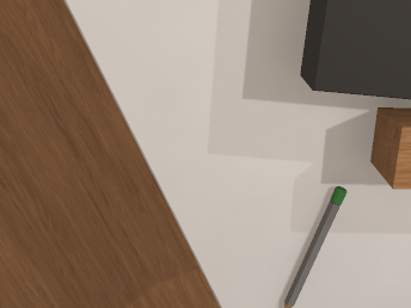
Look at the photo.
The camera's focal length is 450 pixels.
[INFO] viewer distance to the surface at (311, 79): 28 cm
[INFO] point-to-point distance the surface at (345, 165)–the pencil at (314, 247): 7 cm
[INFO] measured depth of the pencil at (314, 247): 36 cm
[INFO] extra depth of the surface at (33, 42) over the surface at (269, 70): 85 cm
